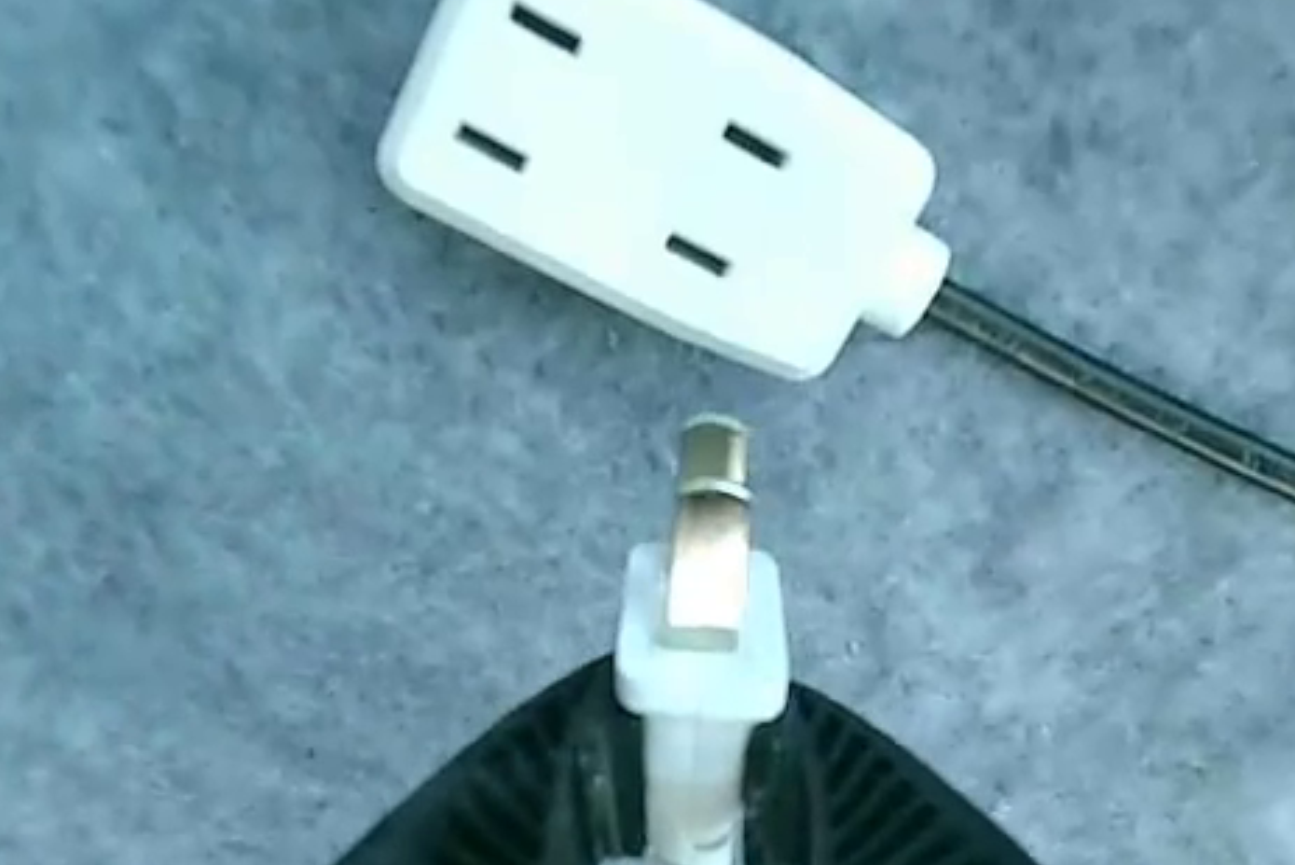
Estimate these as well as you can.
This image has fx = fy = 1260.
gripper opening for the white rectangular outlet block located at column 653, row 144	2.9 centimeters
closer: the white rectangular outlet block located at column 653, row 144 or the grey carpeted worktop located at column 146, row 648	the white rectangular outlet block
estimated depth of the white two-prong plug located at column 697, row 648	11.4 centimeters
